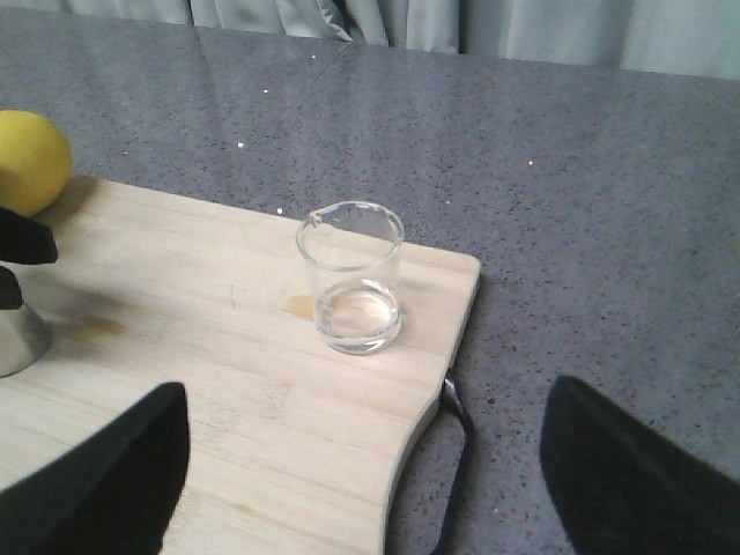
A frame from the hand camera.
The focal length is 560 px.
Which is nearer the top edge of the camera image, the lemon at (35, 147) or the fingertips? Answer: The lemon at (35, 147)
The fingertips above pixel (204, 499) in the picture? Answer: Yes
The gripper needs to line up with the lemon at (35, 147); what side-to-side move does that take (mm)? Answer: 201 mm to the left
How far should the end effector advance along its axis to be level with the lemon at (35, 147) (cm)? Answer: Approx. 25.0 cm
